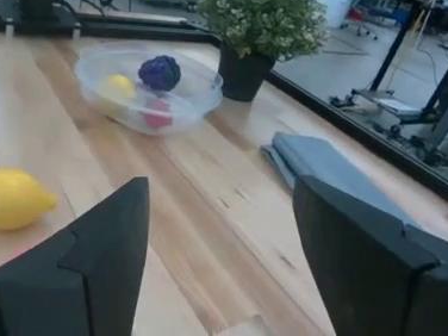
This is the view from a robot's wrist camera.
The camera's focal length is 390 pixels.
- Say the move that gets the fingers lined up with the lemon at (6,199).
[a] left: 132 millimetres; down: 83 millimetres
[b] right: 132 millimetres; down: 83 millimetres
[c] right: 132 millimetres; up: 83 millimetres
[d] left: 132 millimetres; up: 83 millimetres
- a
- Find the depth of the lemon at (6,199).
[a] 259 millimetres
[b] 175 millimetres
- a
